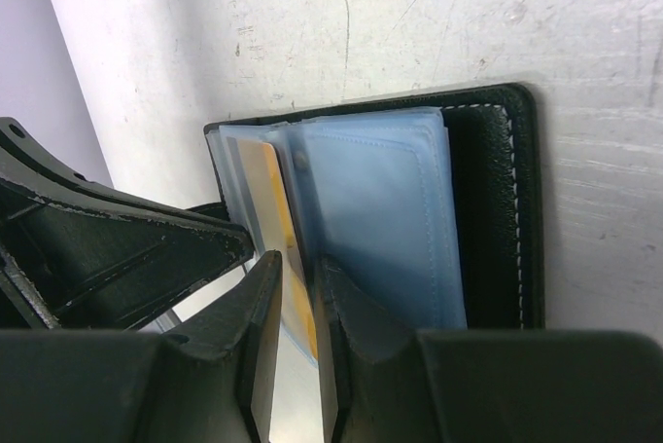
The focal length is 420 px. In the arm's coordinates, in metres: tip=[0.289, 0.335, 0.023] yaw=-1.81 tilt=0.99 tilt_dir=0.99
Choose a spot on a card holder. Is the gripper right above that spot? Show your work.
Card holder: pixel (489, 117)
Going straight down, the gripper lands at: (304, 256)
Offset right in the picture ≈ 0.053 m
Offset up in the picture ≈ 0.069 m
Picture right, in the arm's axes = (cos(yaw), sin(yaw)) = (cos(-1.81), sin(-1.81)) = (-0.237, -0.972)
Picture up, in the arm's axes = (-sin(yaw), cos(yaw)) = (0.972, -0.237)
Move = offset right × picture right + offset up × picture up = 0.053 × (-0.237, -0.972) + 0.069 × (0.972, -0.237) = (0.055, -0.068) m
New position = tip + move = (0.289, 0.335) + (0.055, -0.068) = (0.344, 0.267) m
Distance to move = √(0.055² + (-0.068)²) = 0.087 m
Lined up (within 0.02 m)? 0.087 ≥ 0.02, so no
